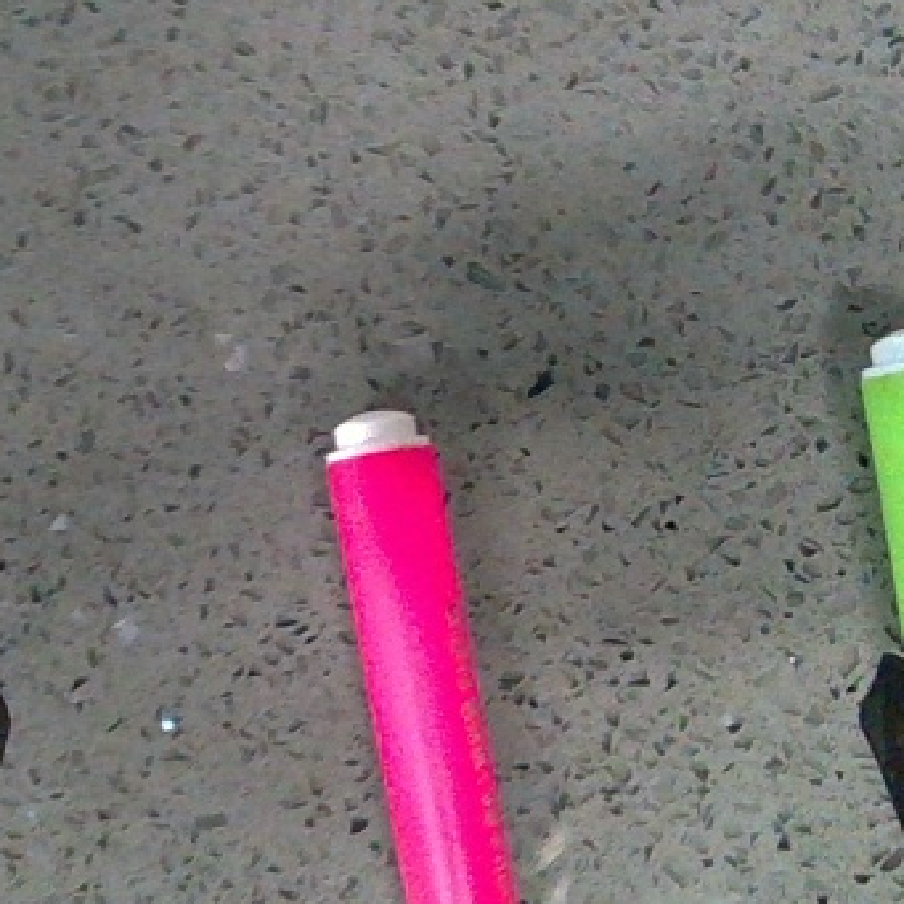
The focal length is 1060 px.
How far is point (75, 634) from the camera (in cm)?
16.6
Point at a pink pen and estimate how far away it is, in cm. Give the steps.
Location: (385, 467)
Opposite edges: (377, 748), (487, 728)
Size in pixels = sqrt((487 - 377)^2 + (748 - 728)^2) = 112 px
Actual size ≈ 1.6 cm
Distance = focal length * actual size / size in pixels = 1060 * 1.6 / 112 = 15.1 cm
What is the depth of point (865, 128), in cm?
15.8
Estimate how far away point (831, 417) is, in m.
0.15
